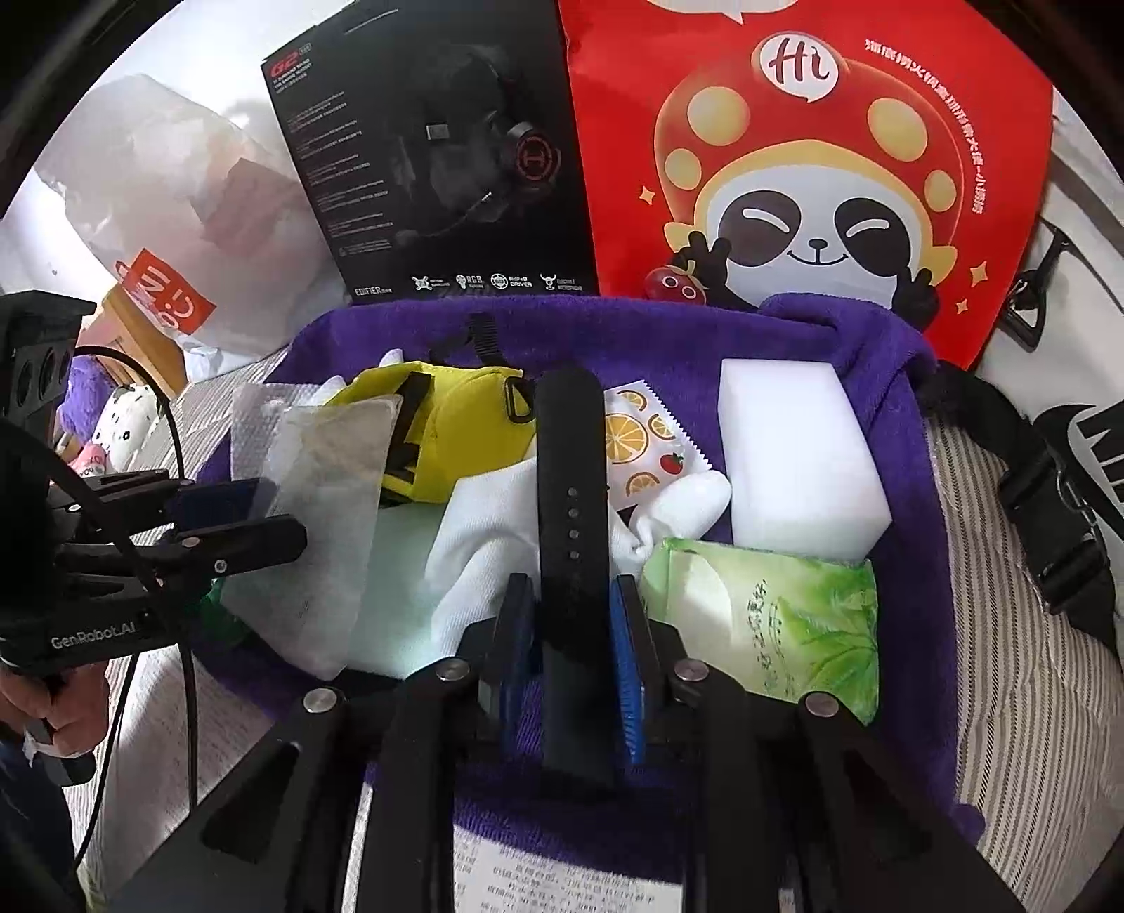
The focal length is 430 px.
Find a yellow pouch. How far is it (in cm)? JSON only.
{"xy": [462, 432], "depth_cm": 14.4}
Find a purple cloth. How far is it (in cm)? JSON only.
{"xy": [676, 347], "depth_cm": 18.7}
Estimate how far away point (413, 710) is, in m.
0.07
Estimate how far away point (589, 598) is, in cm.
11.9
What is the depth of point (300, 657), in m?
0.12
